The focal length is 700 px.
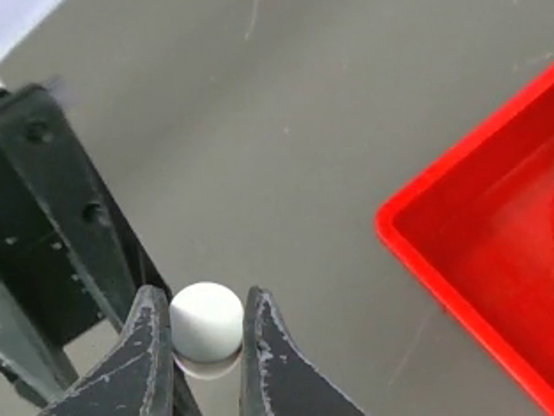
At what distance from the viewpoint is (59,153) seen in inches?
8.67

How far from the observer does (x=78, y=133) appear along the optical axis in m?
0.729

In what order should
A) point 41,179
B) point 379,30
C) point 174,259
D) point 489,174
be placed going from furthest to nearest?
point 379,30 > point 174,259 > point 489,174 > point 41,179

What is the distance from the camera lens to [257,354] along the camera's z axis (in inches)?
4.10

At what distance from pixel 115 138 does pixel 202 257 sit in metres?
0.173

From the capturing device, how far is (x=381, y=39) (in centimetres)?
68.1

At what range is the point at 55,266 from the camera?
25.3 cm

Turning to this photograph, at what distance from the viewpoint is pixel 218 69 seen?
2.350ft

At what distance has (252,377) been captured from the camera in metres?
0.098

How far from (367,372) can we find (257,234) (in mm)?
157

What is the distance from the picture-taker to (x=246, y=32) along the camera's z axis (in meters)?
0.727

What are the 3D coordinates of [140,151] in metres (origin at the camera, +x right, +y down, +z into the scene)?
(-0.139, -0.057, 0.698)

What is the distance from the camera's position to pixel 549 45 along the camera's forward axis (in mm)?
634

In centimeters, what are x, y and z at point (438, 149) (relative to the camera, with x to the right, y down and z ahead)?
(14.0, -5.1, 61.8)

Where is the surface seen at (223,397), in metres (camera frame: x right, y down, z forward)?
(-0.007, 0.024, 0.089)

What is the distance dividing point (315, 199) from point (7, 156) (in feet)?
1.383

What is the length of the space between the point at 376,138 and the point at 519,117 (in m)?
0.139

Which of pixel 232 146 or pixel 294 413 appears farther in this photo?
pixel 232 146

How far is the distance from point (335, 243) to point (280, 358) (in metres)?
0.505

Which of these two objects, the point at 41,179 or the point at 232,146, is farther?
the point at 232,146

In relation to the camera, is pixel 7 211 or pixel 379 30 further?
pixel 379 30

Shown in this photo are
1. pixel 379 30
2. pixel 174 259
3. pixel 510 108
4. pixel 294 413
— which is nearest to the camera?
pixel 294 413

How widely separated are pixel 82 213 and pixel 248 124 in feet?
1.513
